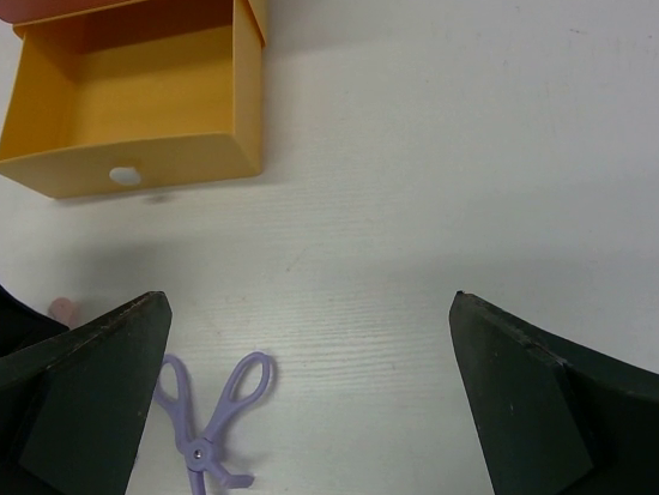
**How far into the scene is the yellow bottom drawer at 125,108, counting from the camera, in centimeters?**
38.6 centimeters

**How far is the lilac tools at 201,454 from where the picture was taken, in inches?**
10.9 inches

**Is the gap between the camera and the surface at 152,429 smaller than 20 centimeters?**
no

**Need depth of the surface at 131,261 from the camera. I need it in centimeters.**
33.9 centimeters

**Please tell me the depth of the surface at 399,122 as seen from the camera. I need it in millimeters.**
338 millimeters

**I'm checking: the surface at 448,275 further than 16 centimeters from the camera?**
yes

